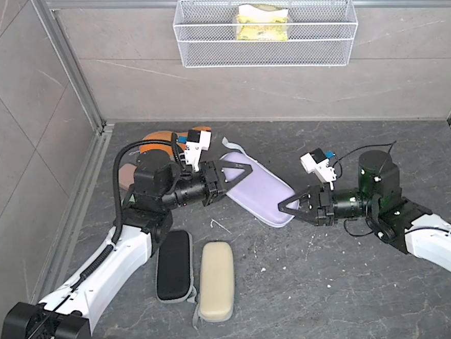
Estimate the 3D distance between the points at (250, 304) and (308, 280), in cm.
15.0
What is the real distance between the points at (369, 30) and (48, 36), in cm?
85.4
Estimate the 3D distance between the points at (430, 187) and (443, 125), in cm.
28.8
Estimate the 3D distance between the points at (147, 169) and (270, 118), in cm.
69.9
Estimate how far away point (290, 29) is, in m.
0.894
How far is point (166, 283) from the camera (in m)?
0.860
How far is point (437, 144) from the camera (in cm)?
118.3
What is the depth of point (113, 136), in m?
1.195
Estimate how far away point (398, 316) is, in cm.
84.6
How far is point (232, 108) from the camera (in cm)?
122.9
